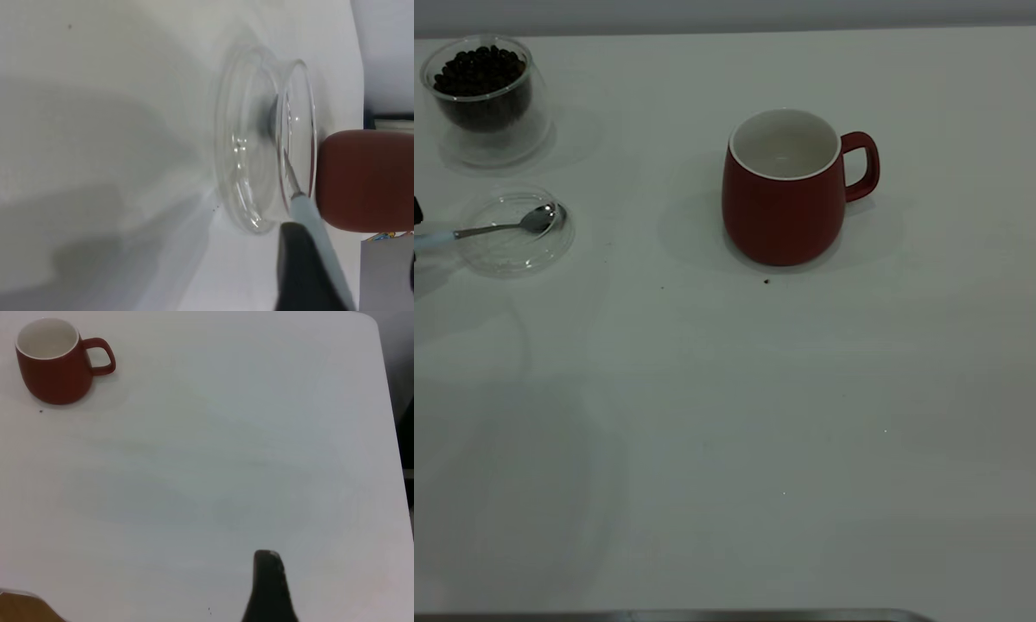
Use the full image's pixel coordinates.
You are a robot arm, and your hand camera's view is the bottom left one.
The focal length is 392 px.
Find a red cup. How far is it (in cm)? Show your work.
Location: (55, 372)
Endpoints: (25, 385), (82, 338)
Size in the image = √((82 - 25)² + (385 - 338)²) = 74 px
True size ≈ 10.1 cm
Distance = focal length · true size / size in the image = 392 · 10.1 / 74 = 53.5 cm
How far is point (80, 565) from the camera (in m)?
0.458
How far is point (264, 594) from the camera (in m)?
0.099
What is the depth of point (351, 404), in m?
0.610
